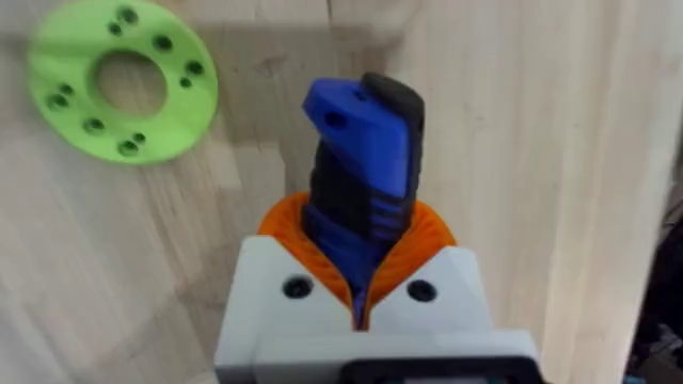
Q: Measure the straight-line distance from pixel <617, 88> to the blue screwdriver at <363, 139>. Answer in mm.
A: 288
Q: I want to know how far pixel <165, 54> is from the camera. Answer in mm.
A: 201
Q: Find the distance between the blue screwdriver at <363, 139> and the camera. Answer in mm.
A: 150
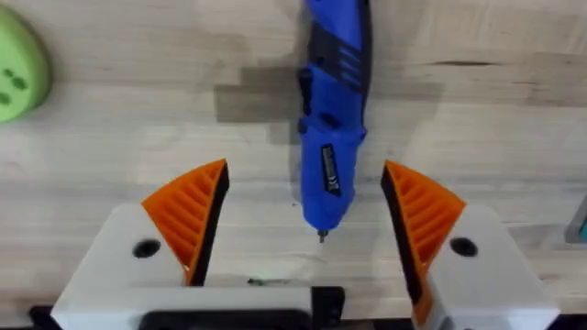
Q: Measure the straight-line distance from the blue screwdriver at <327, 137> to pixel <39, 43>. Answer in mm.
A: 218
Q: I want to know how far the blue screwdriver at <327, 137> is from the camera. Answer in mm.
A: 251
Q: Find the distance between pixel <55, 108> and the camera. Answer in mm.
A: 266
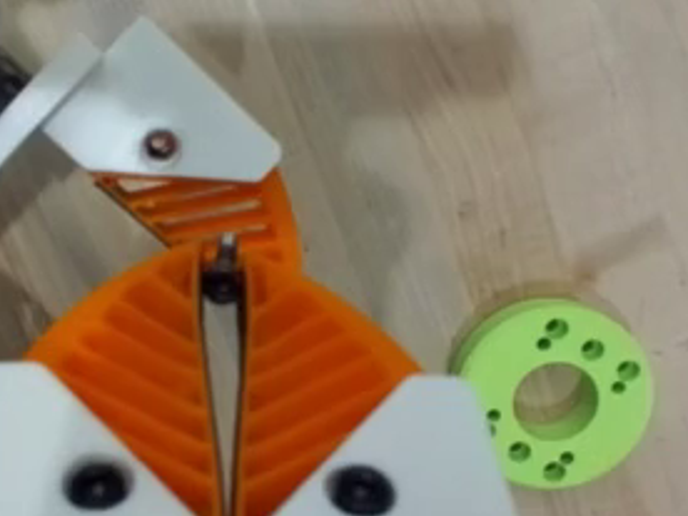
Q: Measure the straight-line distance from pixel <604, 56> to pixel <621, 145>. Answer in mm.
A: 41
Q: I want to know how far pixel <604, 56> is from the camera. Answer in mm.
A: 419
Q: Find the distance between pixel <427, 362> and the camera. Answer in mm.
A: 443
